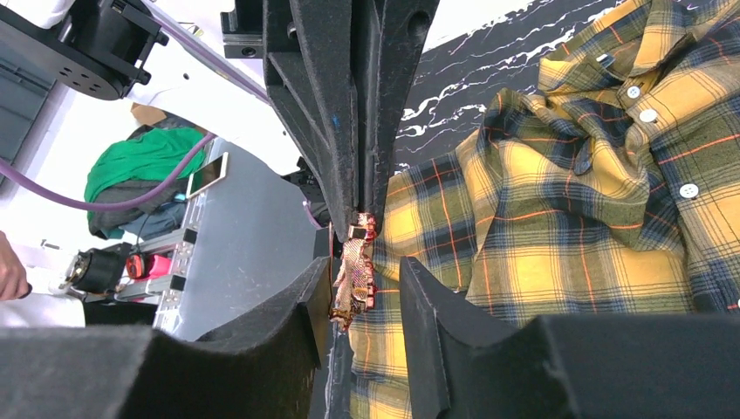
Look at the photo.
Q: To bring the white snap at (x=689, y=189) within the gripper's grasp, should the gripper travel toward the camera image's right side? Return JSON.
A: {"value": "yes"}
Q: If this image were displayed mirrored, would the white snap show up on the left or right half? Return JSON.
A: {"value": "left"}
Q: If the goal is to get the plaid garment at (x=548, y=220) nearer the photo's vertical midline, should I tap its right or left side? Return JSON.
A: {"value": "right"}
